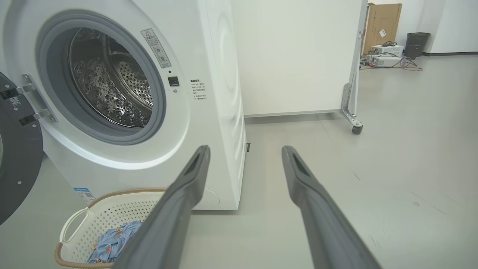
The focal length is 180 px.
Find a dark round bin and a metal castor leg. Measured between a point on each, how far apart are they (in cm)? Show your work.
Dark round bin: at (416, 43), depth ≈ 224.3 cm
Metal castor leg: at (351, 116), depth ≈ 102.6 cm
Gap across the image ≈ 203.6 cm
Depth gap = 224.3 - 102.6 = 121.7 cm
Total distance = √(gap across the image² + depth gap²) = √(203.6² + 121.7²) = 237.2 cm
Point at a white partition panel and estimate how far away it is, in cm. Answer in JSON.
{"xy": [294, 55], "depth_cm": 95.1}
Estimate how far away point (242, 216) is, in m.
0.626
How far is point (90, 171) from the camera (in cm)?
57.8
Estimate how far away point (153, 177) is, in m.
0.563
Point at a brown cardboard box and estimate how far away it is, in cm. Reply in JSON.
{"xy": [385, 18], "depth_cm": 235.0}
